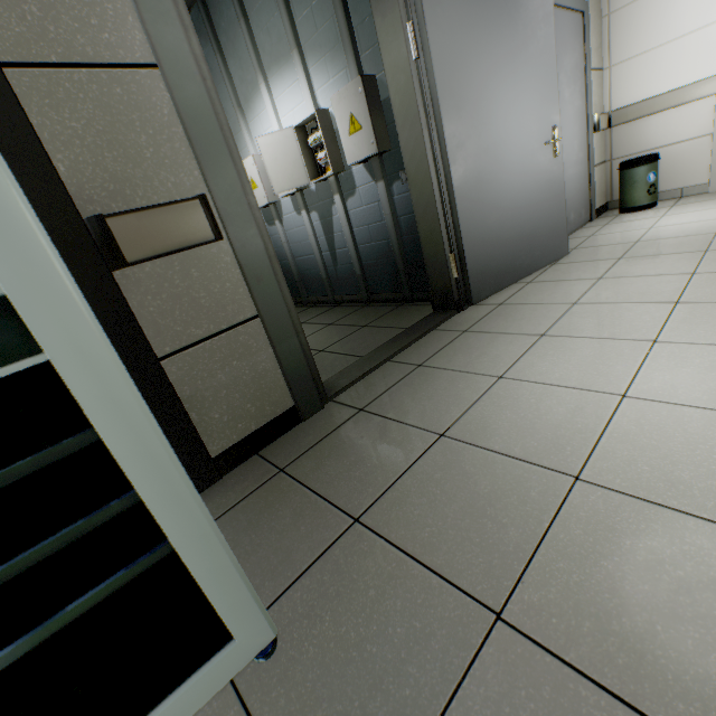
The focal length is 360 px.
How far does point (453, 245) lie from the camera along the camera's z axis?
260cm

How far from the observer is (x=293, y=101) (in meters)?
3.35

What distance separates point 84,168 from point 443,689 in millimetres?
1806

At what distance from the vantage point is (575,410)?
1.38 meters

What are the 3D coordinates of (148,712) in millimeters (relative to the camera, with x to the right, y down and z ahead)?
(-446, 753, 761)

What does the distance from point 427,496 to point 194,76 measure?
180 cm

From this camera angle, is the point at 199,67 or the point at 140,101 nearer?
the point at 140,101

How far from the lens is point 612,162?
15.0 feet

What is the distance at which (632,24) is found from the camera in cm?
392

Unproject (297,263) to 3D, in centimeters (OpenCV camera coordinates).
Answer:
(-77, -120, 453)

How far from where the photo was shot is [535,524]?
39.4 inches

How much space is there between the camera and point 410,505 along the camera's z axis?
3.90 feet

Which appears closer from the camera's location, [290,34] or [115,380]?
[115,380]

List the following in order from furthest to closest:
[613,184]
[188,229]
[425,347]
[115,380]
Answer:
[613,184]
[425,347]
[188,229]
[115,380]

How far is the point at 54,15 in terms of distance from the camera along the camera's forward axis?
1145 mm

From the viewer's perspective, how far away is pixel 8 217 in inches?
20.5

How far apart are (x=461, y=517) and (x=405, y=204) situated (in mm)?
2600

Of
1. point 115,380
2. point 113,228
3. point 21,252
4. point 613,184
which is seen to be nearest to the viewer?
point 21,252

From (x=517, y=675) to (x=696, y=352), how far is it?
4.90 ft

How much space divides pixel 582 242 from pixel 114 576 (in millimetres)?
4365

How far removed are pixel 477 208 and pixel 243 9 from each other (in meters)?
2.90

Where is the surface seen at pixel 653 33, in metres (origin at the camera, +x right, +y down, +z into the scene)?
(3.18, -3.49, 3.84)
